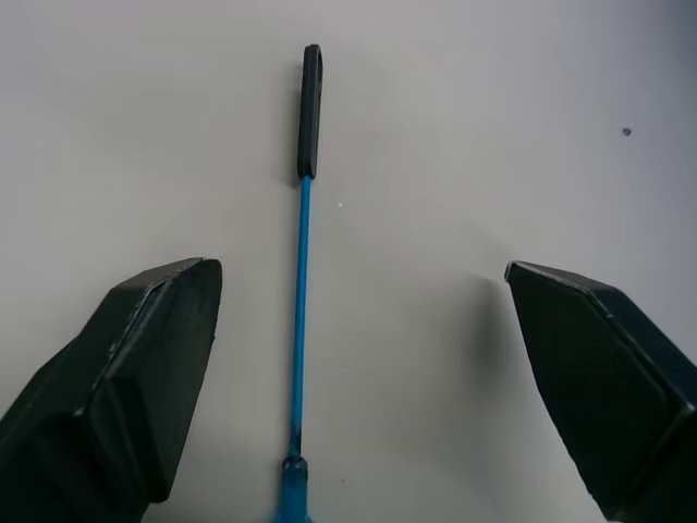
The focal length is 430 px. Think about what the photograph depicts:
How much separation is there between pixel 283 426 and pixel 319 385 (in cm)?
1.1

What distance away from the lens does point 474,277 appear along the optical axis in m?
0.107

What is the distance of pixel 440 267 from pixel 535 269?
0.077 feet

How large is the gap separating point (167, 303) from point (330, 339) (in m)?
0.040

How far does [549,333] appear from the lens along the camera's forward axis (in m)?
0.083

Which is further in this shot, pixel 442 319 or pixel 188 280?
pixel 442 319

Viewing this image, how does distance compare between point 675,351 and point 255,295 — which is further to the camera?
point 255,295

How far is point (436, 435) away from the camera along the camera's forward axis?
93 millimetres

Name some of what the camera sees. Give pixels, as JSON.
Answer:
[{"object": "net", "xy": [302, 283]}]

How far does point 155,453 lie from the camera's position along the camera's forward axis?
0.212 feet

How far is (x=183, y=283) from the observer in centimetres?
7.6

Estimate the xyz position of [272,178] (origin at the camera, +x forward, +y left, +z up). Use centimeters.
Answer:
(10.8, 1.9, 2.1)

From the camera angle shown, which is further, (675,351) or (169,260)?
(169,260)

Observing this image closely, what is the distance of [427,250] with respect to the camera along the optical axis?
0.351ft

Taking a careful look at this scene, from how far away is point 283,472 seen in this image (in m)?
0.088

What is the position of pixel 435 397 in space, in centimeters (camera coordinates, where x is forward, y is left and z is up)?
(9.6, -2.0, -3.1)

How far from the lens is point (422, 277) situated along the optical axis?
0.345 ft

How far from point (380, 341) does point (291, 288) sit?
24 mm
